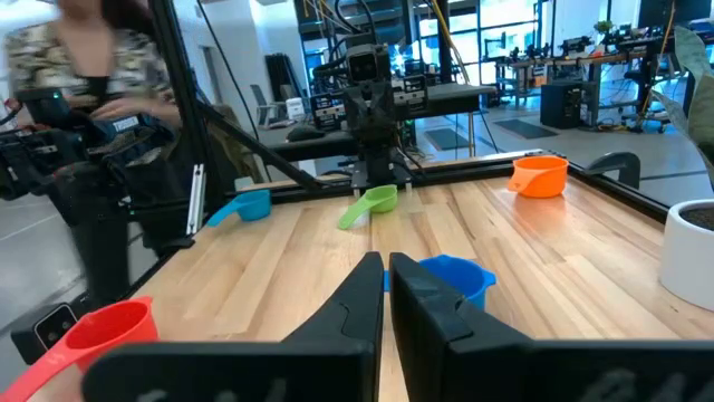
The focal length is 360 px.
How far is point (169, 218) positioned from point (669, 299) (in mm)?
838

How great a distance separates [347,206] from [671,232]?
0.49 meters

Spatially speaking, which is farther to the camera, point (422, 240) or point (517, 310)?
point (422, 240)

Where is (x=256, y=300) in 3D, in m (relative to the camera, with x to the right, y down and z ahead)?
(-0.120, 0.119, 0.442)

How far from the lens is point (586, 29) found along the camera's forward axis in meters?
4.78

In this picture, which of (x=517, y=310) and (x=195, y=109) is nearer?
(x=517, y=310)

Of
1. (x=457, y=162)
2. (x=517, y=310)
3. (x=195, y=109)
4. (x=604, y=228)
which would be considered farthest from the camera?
(x=457, y=162)

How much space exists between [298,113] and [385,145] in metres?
3.27

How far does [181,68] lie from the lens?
68.1 cm

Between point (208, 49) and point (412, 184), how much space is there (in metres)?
5.40

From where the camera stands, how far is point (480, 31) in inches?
193.15

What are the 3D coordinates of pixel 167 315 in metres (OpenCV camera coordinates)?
(-0.227, 0.136, 0.438)

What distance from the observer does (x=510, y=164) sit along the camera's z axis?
75.9 cm

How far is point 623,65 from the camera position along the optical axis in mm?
4604

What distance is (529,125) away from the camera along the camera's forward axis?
17.080 ft

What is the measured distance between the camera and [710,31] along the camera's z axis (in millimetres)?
3434

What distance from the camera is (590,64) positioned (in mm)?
4573
